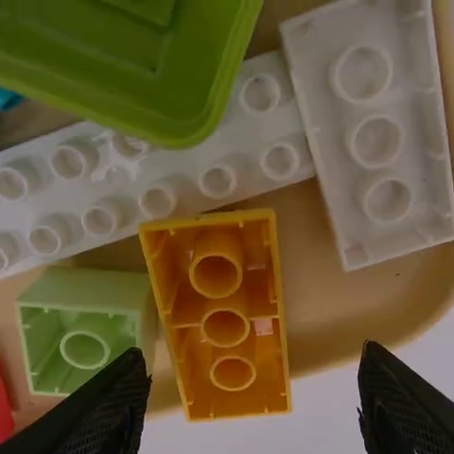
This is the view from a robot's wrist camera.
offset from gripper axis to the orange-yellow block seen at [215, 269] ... left by 0.010 metres and up by 0.021 metres
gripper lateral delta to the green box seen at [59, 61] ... left by 0.032 metres
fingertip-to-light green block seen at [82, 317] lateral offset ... left by 0.046 metres
